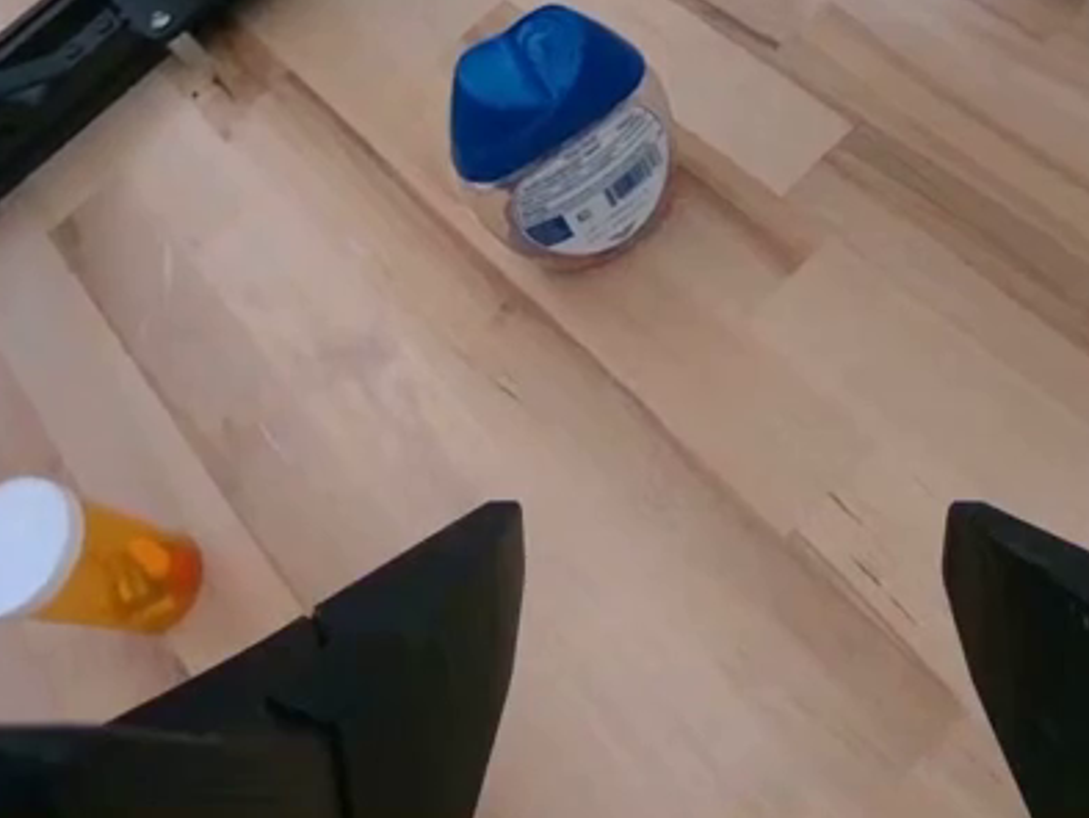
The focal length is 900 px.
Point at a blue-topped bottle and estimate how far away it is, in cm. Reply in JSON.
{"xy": [559, 98], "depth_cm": 27.2}
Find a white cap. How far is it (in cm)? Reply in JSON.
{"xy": [17, 537], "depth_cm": 28.1}
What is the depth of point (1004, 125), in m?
0.330
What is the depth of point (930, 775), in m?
0.256
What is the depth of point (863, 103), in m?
0.348
